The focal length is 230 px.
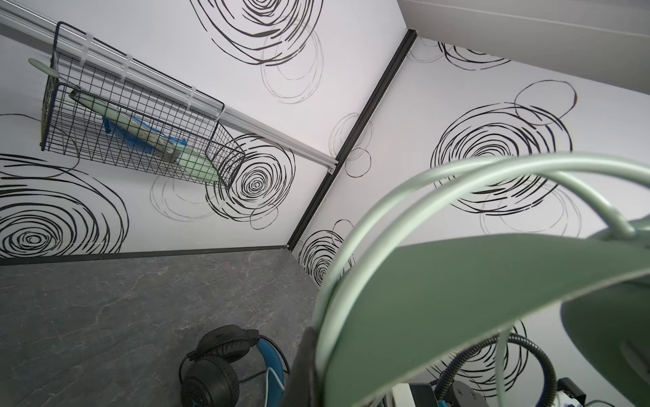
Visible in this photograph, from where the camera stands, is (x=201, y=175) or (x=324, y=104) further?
(x=324, y=104)

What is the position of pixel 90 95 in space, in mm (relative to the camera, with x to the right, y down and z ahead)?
(-294, -132, 286)

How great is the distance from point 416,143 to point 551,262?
0.815m

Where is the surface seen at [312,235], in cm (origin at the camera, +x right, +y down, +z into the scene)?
(-4.5, 12.0, 103.6)

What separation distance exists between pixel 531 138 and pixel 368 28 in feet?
1.831

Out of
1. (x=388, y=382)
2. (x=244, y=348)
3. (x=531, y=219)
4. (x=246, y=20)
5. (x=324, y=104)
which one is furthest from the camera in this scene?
(x=324, y=104)

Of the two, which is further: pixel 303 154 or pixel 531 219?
pixel 303 154

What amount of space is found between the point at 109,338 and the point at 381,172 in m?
0.841

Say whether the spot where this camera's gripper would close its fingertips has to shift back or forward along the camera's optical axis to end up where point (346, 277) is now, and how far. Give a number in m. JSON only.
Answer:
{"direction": "back", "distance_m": 0.023}

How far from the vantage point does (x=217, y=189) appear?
70.0cm

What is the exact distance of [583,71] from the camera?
55.9cm

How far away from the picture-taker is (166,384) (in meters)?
0.417

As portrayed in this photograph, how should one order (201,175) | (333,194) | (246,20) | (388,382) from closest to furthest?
1. (388,382)
2. (201,175)
3. (246,20)
4. (333,194)

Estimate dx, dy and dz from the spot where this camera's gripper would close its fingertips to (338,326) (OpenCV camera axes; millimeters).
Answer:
(5, -17, -25)

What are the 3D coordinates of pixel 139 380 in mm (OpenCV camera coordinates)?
(-325, 287, 402)

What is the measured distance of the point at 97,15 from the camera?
0.372 meters

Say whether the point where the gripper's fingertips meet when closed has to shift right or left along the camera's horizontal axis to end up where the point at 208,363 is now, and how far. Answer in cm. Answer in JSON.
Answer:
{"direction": "left", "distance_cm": 19.9}

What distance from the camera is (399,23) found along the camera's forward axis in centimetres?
78.4

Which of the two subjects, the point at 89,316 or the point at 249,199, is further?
the point at 249,199

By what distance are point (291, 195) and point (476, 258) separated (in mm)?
872

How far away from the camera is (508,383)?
1.977 feet

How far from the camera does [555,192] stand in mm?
576

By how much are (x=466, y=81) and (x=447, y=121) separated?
125mm

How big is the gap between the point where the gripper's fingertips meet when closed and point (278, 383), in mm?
513

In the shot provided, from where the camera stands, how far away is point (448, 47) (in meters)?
0.770

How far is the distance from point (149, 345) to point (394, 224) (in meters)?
0.587

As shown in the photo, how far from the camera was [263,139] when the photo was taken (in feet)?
2.299
